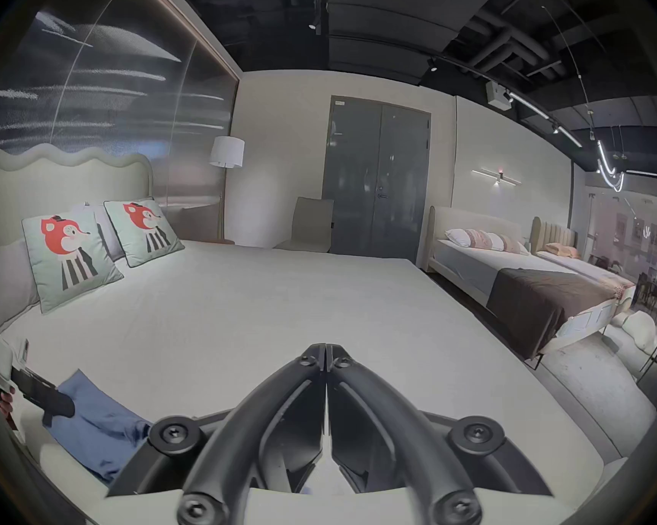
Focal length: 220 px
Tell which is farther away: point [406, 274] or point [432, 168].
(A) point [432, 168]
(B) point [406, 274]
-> (A) point [432, 168]
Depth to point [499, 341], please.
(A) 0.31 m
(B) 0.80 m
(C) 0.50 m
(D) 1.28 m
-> (C) 0.50 m
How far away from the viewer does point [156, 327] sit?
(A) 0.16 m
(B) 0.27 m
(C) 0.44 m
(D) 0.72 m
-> (C) 0.44 m
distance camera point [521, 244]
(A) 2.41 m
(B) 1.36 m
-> (A) 2.41 m
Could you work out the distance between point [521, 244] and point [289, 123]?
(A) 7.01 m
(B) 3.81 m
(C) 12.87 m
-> (B) 3.81 m
